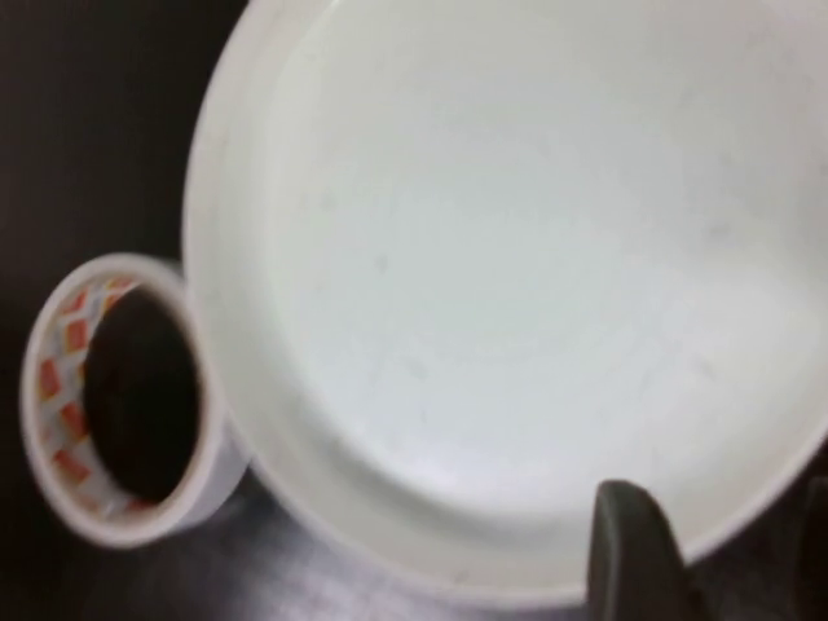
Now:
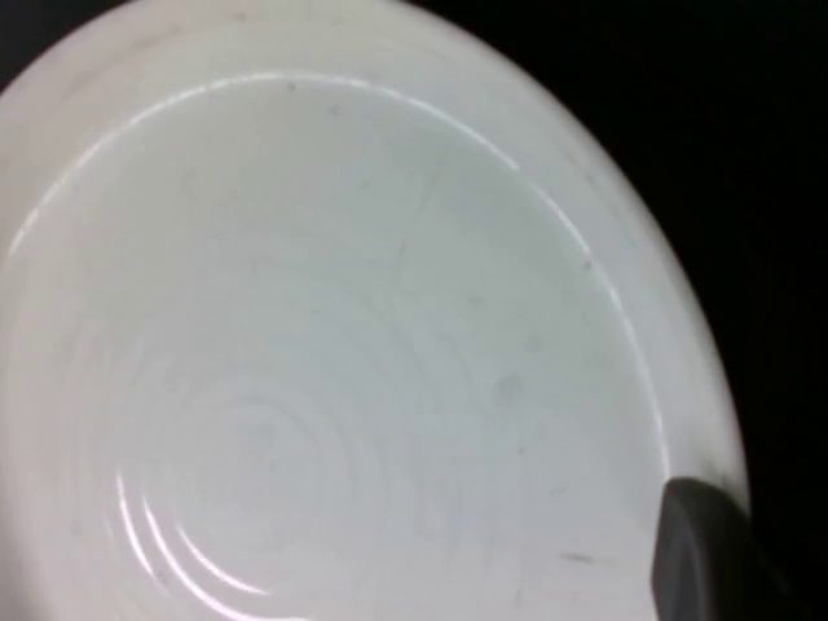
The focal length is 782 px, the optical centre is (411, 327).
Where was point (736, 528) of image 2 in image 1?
on the gripper
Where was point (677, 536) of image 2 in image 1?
on the gripper
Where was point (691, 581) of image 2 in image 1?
on the gripper
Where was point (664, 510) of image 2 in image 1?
on the gripper
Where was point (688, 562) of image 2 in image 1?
on the gripper
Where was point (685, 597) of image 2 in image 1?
on the gripper
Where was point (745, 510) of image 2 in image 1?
on the gripper
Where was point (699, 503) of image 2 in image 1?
on the gripper
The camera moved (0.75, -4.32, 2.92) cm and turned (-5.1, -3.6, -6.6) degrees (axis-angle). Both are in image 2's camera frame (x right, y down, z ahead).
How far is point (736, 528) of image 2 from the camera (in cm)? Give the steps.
Same point in image 1: it moves with the camera, so can't triangulate
Depth ≈ 9.7 cm
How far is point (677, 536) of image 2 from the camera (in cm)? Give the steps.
Same point in image 1: it moves with the camera, so can't triangulate
Depth ≈ 10.7 cm
